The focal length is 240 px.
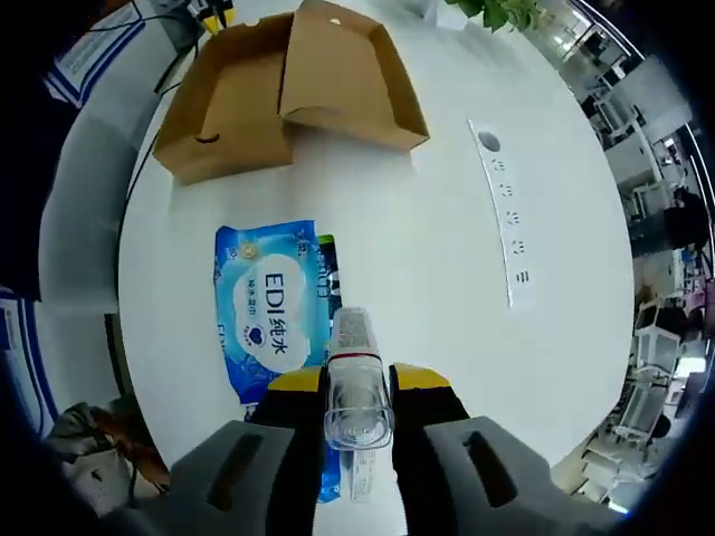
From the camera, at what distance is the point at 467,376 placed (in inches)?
9.69

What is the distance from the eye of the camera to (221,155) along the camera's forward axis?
0.204 metres

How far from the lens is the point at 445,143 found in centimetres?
28.2

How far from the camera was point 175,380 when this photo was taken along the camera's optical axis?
21.2 centimetres

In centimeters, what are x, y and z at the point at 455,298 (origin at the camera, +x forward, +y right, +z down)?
(25.6, 11.3, 4.1)

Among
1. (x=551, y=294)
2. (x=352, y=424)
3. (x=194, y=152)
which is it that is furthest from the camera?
(x=551, y=294)

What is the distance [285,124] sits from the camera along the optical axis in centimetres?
19.1

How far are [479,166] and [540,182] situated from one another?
0.449 ft

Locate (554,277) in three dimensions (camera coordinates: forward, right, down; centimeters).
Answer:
(27.5, 30.9, 2.1)

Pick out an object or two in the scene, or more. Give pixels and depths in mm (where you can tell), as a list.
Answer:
- box [285,84]: 177 mm
- blue wipes pack [272,315]: 199 mm
- small clear bottle [358,393]

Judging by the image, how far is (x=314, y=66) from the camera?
0.201 meters

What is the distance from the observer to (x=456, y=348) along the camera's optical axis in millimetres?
249

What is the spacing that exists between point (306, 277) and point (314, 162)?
0.146 m

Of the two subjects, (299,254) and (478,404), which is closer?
(299,254)

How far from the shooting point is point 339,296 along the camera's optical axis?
243 millimetres

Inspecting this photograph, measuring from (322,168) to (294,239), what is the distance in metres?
0.108

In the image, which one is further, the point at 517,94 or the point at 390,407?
the point at 517,94

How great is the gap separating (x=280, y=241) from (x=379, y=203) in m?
0.120
